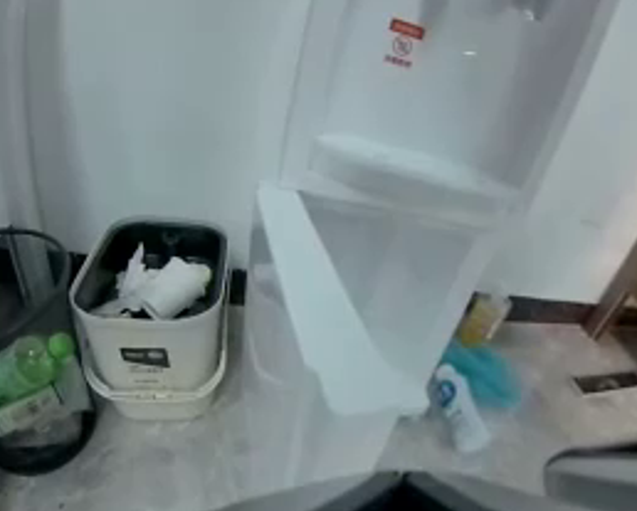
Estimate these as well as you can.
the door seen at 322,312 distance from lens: 0.23 meters.
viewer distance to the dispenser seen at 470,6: 0.31 meters.
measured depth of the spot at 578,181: 0.70 meters.
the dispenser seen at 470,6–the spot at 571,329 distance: 0.97 meters.
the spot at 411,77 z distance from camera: 0.35 meters.
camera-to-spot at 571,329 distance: 0.92 meters.
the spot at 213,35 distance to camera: 0.51 meters.
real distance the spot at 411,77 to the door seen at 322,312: 0.26 meters.
